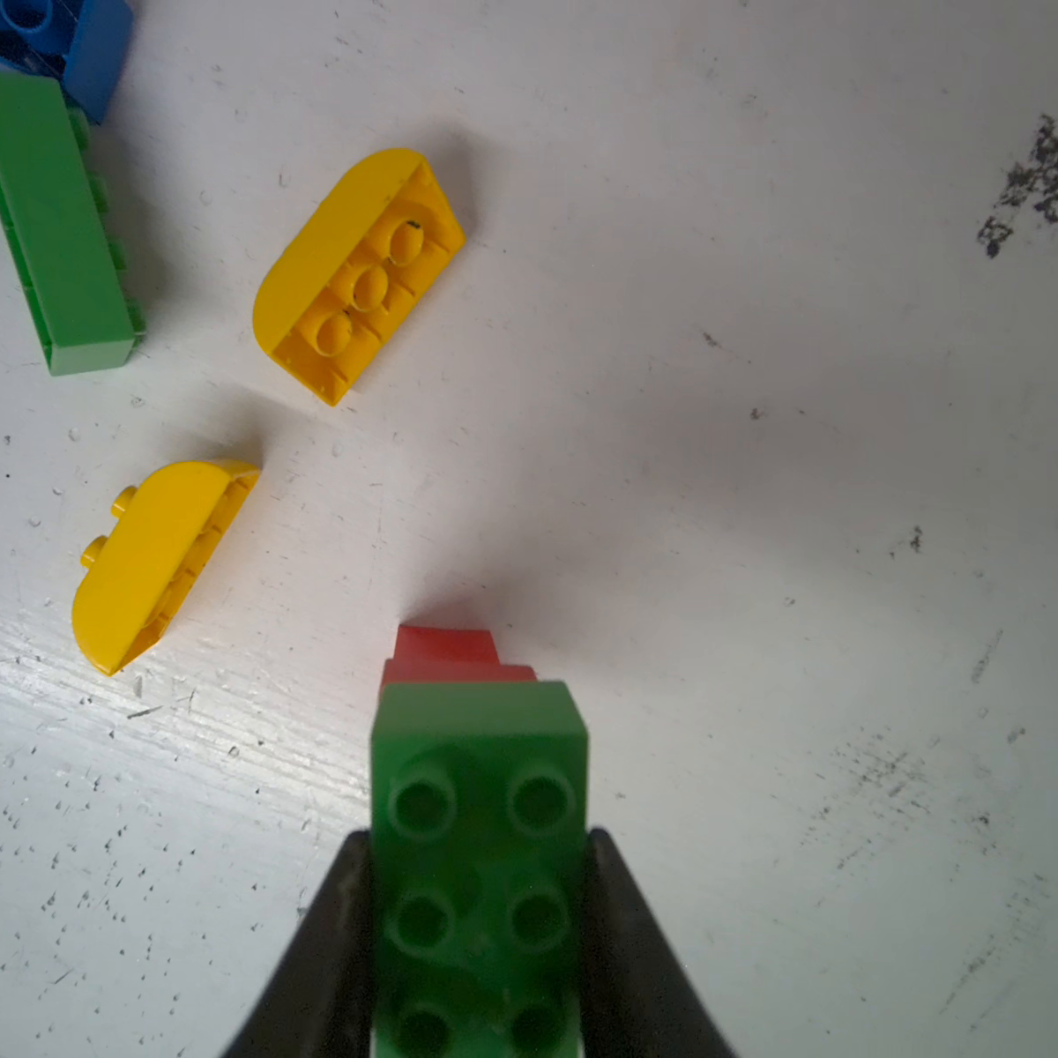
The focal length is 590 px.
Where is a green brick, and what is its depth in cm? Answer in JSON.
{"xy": [479, 751], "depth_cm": 8.3}
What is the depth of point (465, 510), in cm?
20.2
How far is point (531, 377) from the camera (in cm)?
19.9
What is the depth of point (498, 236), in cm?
19.3
